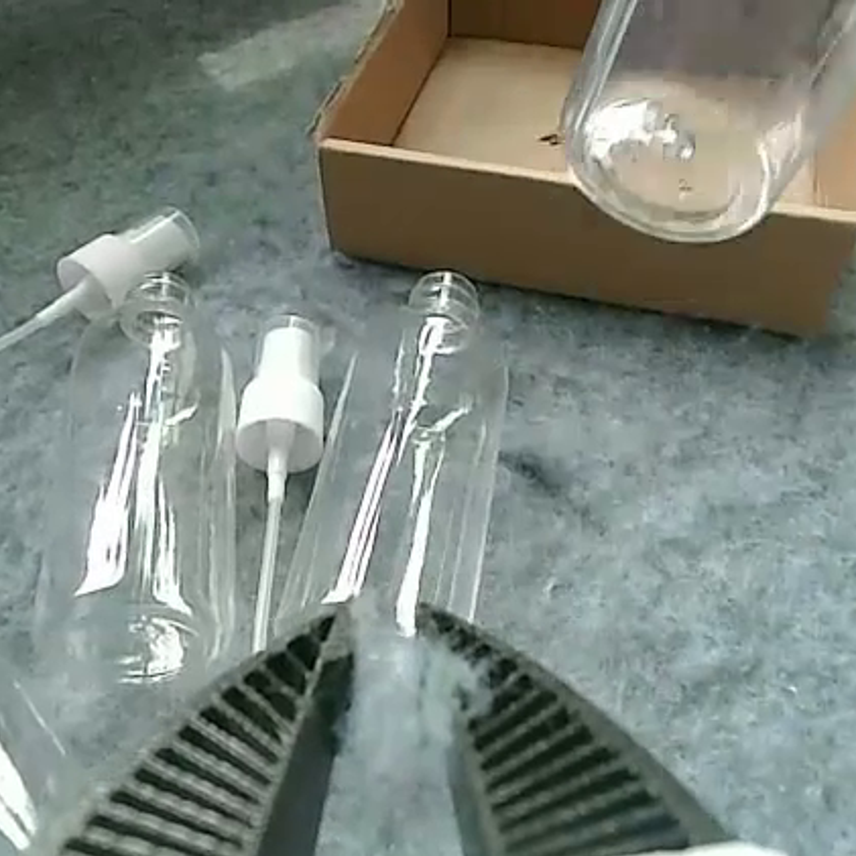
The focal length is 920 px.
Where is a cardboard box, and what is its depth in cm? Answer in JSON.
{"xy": [440, 157], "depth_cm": 26.1}
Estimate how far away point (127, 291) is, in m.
0.273
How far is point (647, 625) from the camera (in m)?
0.216
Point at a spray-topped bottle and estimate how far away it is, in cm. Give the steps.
Pixel: (139, 570)
Opposite edges: (56, 480), (233, 491)
Span in pixels = √((233 − 56)² + (491 − 480)²) = 177 px
Actual span ≈ 4.7 cm
Distance = focal length × actual span / span in pixels = 920 × 4.7 / 177 = 24.4 cm
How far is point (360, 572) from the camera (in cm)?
22.6
